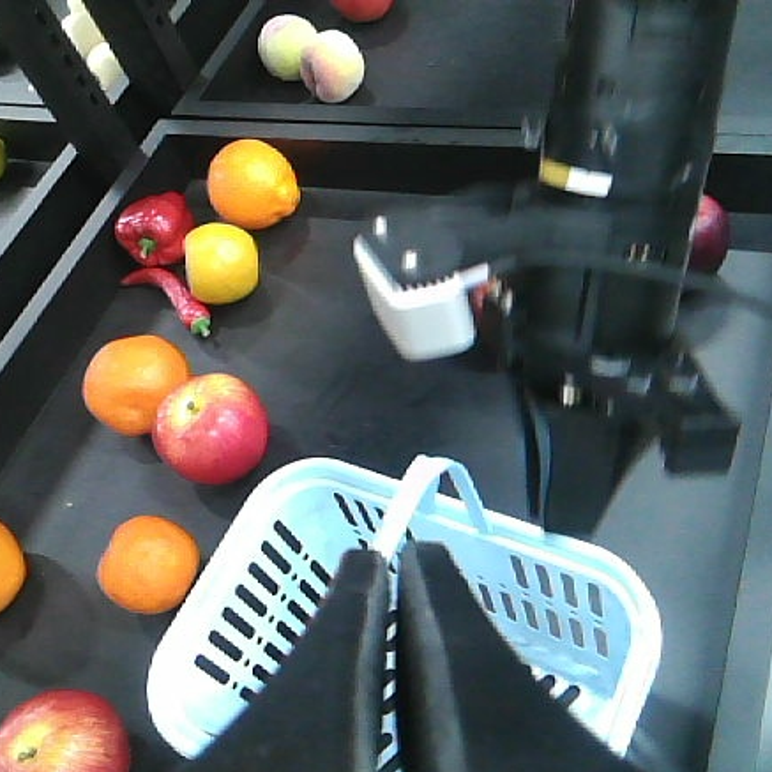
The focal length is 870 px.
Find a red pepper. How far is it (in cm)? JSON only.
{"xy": [151, 228], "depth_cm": 93.4}
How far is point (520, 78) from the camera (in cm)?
101.4
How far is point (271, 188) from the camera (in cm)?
92.2
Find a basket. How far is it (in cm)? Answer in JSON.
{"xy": [566, 601], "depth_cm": 55.2}
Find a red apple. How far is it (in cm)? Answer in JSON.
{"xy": [60, 746], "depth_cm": 59.6}
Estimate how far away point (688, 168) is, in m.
0.30
